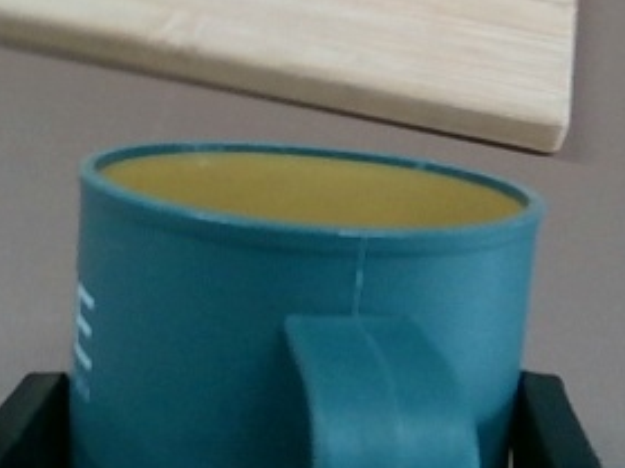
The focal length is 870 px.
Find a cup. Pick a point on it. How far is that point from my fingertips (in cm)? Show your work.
Where the fingertips would meet: at (290, 436), depth: about 16.4 cm
Cup: at (301, 321), depth: about 11.1 cm
Forward = object depth - fingertip depth = 11.1 - 16.4 = -5.3 cm
Right of the fingertips: about 0.5 cm
Down from the fingertips: about -3.5 cm
Straight-line distance = sqrt(forward^2 + right^2 + down^2) = sqrt((-5.3)^2 + 0.5^2 + (-3.5)^2) = 6.4 cm
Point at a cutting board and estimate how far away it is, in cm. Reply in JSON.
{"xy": [435, 25], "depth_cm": 32.3}
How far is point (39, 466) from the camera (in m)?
0.138
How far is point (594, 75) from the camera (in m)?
0.332
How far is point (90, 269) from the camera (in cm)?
12.4
